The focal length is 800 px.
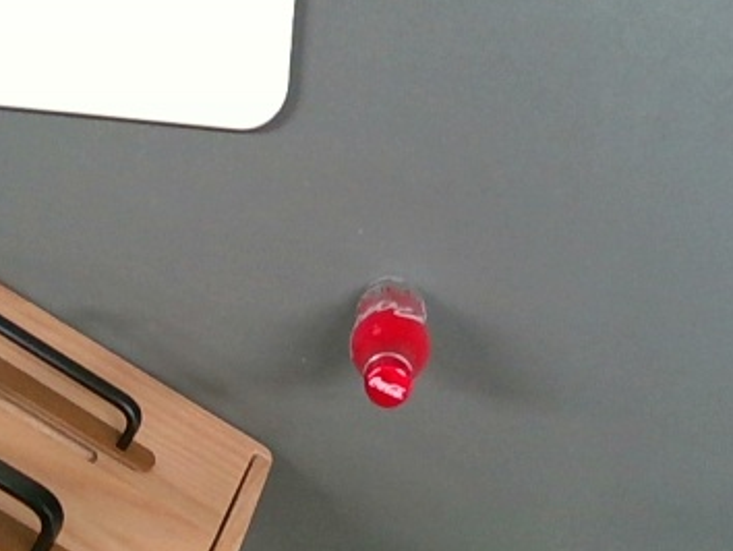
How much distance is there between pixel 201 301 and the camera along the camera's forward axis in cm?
63.3

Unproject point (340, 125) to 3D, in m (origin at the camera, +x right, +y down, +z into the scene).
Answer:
(-0.020, -0.110, 0.603)

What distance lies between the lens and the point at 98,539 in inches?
16.39

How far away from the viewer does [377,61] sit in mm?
592

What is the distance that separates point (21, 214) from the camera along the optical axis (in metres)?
0.621

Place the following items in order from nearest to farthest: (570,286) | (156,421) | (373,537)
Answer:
(156,421)
(570,286)
(373,537)

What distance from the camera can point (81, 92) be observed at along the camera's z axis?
0.597 metres

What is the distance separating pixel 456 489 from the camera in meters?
0.663

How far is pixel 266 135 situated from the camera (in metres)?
0.605

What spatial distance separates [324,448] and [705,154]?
0.370 meters

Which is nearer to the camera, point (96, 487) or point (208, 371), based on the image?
point (96, 487)

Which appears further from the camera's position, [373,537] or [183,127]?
[373,537]

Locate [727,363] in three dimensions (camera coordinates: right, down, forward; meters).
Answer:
(0.283, 0.070, 0.636)

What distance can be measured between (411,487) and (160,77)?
0.382 m

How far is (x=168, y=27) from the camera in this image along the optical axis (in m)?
0.588

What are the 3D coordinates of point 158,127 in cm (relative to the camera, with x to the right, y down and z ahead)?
(-15.8, -11.1, 60.5)

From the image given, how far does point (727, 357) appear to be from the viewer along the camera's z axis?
63.5 cm

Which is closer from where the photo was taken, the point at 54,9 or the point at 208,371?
the point at 54,9

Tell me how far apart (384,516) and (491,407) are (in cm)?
13.3

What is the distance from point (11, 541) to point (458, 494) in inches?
15.31

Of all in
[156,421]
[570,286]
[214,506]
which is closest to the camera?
[214,506]

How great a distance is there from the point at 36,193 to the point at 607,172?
0.437m

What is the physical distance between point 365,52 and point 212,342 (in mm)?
253
